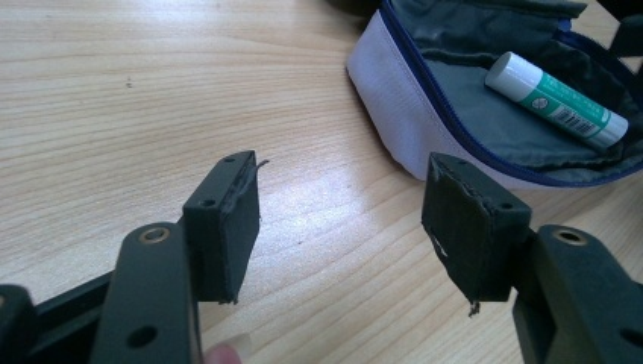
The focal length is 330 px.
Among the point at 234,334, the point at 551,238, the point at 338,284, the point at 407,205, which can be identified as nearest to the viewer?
the point at 551,238

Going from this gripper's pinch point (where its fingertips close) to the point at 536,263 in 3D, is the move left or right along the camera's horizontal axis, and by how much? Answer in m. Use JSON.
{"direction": "right", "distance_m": 0.040}

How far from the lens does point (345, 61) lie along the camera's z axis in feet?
0.674

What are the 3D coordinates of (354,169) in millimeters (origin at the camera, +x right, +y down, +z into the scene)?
(16, -7, 166)

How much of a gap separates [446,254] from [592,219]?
18.5cm

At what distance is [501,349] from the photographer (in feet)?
0.475

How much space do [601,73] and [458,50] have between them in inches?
4.85

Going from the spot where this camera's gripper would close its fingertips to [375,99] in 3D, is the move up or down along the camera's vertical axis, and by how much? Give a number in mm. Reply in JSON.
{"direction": "up", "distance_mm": 39}

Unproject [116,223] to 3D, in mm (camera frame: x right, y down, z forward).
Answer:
(-74, 15, 117)

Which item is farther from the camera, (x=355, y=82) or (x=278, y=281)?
(x=355, y=82)

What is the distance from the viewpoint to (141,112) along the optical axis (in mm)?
141

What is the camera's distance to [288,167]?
15.3 cm

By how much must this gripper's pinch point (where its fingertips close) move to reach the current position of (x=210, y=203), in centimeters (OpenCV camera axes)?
(-3.1, 1.0, -3.2)

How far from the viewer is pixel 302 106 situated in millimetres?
175

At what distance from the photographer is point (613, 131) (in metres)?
0.225

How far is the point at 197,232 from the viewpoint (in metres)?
0.075

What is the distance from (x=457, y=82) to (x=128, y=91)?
197 mm

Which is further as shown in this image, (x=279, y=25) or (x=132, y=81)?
(x=279, y=25)

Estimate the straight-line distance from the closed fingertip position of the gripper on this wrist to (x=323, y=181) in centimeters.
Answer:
4.9

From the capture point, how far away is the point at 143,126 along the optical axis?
138 millimetres

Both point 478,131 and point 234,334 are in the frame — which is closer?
point 234,334

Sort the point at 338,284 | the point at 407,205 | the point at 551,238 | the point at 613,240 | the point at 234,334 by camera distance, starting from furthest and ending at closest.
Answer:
the point at 613,240 → the point at 407,205 → the point at 338,284 → the point at 234,334 → the point at 551,238

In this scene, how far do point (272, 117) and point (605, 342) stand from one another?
0.478ft

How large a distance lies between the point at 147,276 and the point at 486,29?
0.898 ft

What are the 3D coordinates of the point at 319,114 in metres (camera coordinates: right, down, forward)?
(-0.001, -0.036, 0.176)

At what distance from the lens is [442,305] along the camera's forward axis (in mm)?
146
